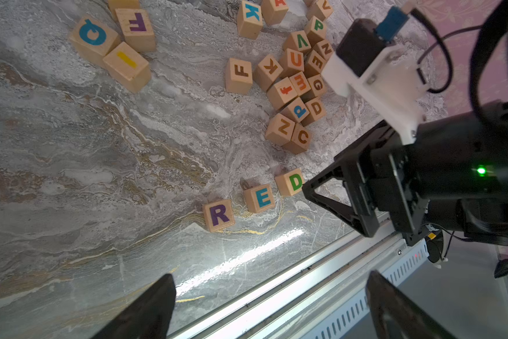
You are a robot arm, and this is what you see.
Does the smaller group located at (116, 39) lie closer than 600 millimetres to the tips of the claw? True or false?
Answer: True.
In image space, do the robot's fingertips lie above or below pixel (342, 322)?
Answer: Above.
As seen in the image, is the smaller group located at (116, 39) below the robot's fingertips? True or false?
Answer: False.
